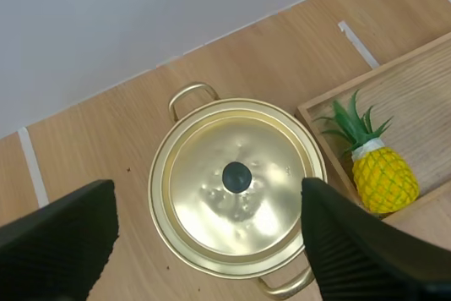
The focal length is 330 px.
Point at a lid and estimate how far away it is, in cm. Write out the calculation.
Location: (270, 198)
Opposite edges: (205, 273), (262, 101)
Size in the image = √((262 − 205)² + (273 − 101)²) = 181 px
Physical size ≈ 17.1 cm
Depth = focal length × physical size / size in the image = 330 × 17.1 / 181 = 31.2 cm
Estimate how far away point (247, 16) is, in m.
0.454
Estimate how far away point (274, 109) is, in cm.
34.1
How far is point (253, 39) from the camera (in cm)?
46.3
